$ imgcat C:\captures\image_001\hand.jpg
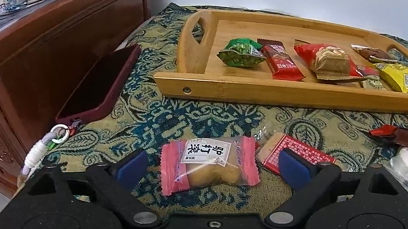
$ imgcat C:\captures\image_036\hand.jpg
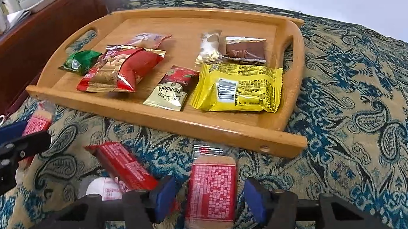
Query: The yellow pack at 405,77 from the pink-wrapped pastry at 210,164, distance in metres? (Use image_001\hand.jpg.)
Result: Looks like 0.273 m.
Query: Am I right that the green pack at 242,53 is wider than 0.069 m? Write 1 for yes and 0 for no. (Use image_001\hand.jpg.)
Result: 0
